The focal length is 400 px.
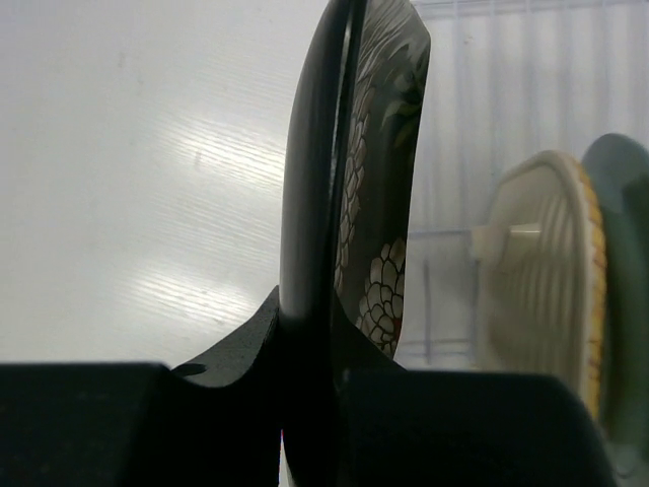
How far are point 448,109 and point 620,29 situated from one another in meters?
0.155

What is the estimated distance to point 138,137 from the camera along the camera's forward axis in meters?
0.367

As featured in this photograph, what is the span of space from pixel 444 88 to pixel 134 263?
0.326 meters

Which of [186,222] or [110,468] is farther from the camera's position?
[186,222]

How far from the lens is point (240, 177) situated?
1.190 ft

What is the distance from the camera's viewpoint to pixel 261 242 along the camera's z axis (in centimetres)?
36.5

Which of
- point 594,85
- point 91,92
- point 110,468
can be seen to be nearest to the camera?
point 110,468

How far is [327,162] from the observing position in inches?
3.60

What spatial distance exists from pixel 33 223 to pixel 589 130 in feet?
1.700

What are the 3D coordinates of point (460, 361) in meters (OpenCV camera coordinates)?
(0.125, 0.105, 0.359)

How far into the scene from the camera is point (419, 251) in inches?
14.00

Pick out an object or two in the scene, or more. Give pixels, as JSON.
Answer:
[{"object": "tan woven plate", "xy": [537, 294]}, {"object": "white wire dish rack", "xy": [446, 236]}, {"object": "grey-blue plate", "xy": [624, 255]}]

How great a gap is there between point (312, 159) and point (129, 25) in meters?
0.369

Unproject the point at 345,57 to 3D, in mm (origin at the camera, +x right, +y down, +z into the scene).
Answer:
(5, -42, 89)

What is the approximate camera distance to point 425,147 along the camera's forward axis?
13.78 inches

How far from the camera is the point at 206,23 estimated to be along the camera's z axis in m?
0.356

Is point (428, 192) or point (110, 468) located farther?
point (428, 192)

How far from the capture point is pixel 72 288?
0.381 metres
